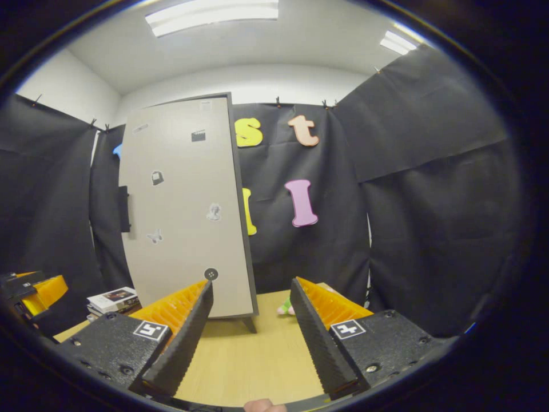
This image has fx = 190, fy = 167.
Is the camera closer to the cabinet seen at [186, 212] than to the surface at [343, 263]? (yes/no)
Yes.

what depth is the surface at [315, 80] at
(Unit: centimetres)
It's roughly 146 cm from the lens.

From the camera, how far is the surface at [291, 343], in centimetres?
45 cm.

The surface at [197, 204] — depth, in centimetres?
About 49 cm.

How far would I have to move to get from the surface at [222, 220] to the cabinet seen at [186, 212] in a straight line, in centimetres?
11 cm

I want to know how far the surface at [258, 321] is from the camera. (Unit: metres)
Estimated at 0.61 m.

